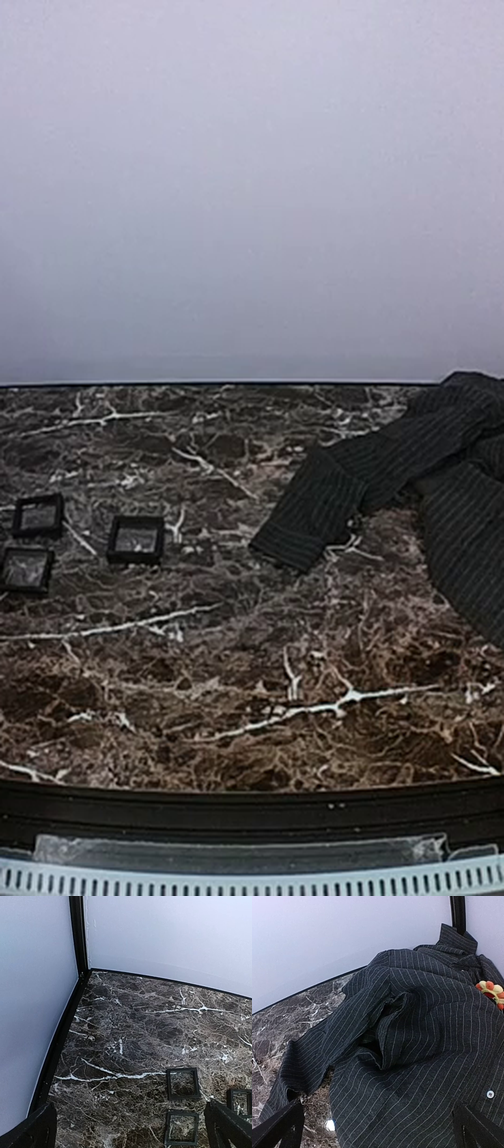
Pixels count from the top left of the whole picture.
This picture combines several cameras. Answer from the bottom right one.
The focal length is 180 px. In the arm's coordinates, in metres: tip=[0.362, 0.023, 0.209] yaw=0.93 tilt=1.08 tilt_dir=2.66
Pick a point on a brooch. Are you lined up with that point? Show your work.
Brooch: at (492, 992)
Where the gripper would land if lowered straight down: (411, 1122)
Gap right in the image: about 0.163 m
Gap up in the image: about 0.181 m
Image right, in the arm's axes = (cos(yaw), sin(yaw)) = (cos(0.93), sin(0.93)) = (0.598, 0.802)
Image up, in the arm's axes = (-sin(yaw), cos(yaw)) = (-0.802, 0.598)
Move = gap right * image right + gap up * image up = 0.163 * (0.598, 0.802) + 0.181 * (-0.802, 0.598) = (-0.048, 0.239) m
Goal = tip + move = (0.362, 0.023) + (-0.048, 0.239) = (0.314, 0.262) m
Length of the move = sqrt((-0.048)^2 + 0.239^2) = 0.244 m
Lined up (within 0.02 m)? 0.244 >= 0.02, so no
